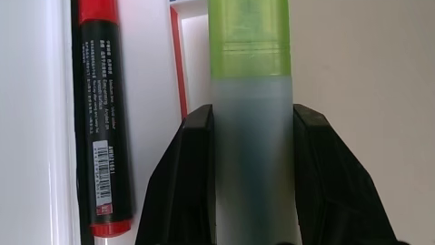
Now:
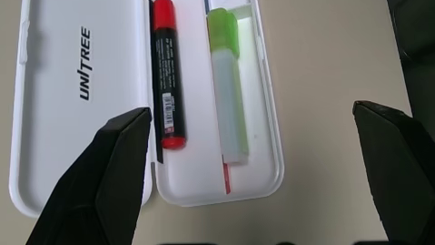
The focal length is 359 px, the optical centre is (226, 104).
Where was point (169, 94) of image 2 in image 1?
[105, 142]
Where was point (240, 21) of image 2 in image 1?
hidden
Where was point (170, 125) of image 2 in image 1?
[106, 200]
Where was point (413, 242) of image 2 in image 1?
on the gripper
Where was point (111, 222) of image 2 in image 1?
on the gripper
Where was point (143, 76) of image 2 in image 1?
[58, 105]
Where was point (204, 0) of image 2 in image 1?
out of view
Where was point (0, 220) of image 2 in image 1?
out of view
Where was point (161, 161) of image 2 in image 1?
out of view
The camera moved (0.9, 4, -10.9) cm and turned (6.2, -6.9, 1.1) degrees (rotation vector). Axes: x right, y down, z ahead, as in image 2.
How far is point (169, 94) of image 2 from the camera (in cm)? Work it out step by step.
In image 1: (105, 142)
Lens distortion: small
Corrected for the turn = (105, 142) rotated by (-6.2, 6.9, -1.1) degrees = (151, 182)
Disparity in y = 182 - 94 = 88 px
Pixels from centre = 182 - 104 = 78 px
Depth = (focal length · move down - pixels from centre · move ahead) / disparity = (359 · 4 - 78 · (-10.9)) / 88 = (1436 - (-850.2)) / 88 = 2286.2 / 88 = 26.0 cm
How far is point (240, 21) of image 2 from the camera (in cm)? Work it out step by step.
In image 1: hidden, so can't triangulate
Estimated depth ≈ 27.6 cm
